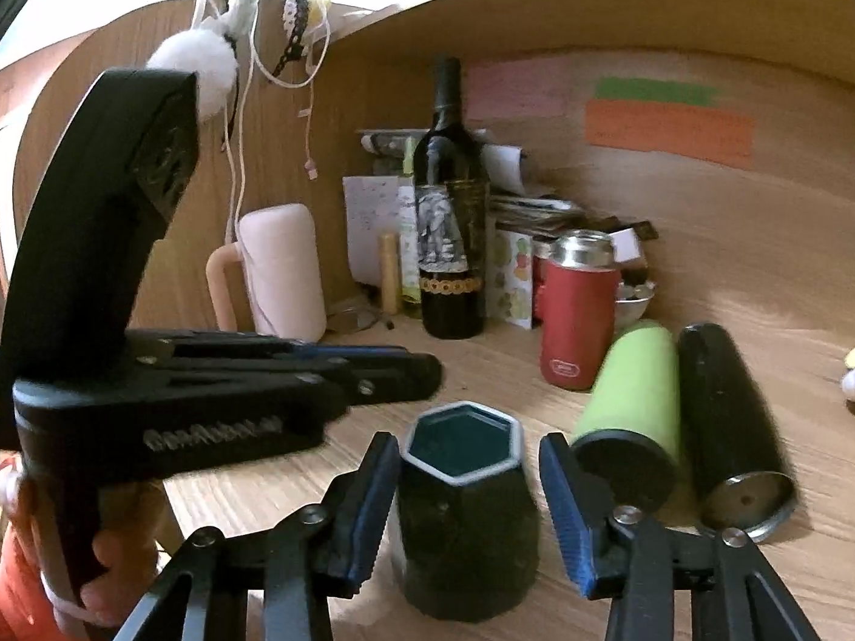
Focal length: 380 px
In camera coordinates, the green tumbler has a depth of 6.6 inches.
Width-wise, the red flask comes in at 2.4 inches.
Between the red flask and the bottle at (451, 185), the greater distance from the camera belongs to the bottle.
